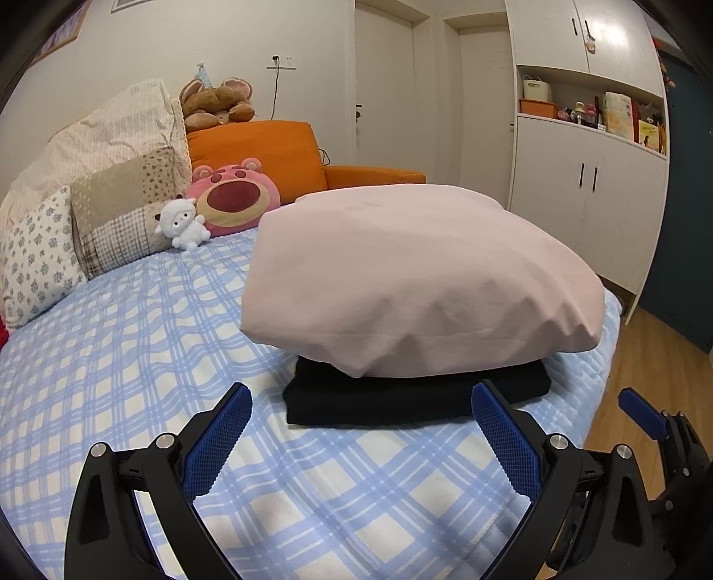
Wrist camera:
Input: Okay, the puffy folded pink garment at pixel (415, 281) versus the orange armchair at pixel (276, 152): which one's closer to the camera?
Output: The puffy folded pink garment is closest.
Input: How far does the camera sit from the spot at pixel (463, 195)?
Output: It's about 27.6 centimetres away.
Input: In this picture, how far from the camera is the folded black garment at pixel (401, 397)?
Output: Somewhere near 19.6 centimetres.
Input: Tell me how far into the scene the spot at pixel (531, 137) sits, measured from the camera.
Output: 110.3 centimetres.
Input: Please report the distance between the lens and the spot at pixel (557, 292).
Output: Around 17.4 centimetres.
Input: Which of the spot at pixel (493, 427) and the spot at pixel (477, 190) is the camera farther from?
Output: The spot at pixel (477, 190) is the farther one.
Input: Estimate the camera's range to the spot at pixel (506, 112).
Output: I'd say 147.3 centimetres.
Input: Estimate the camera's range to the spot at pixel (204, 350).
Output: Estimated at 28.5 centimetres.
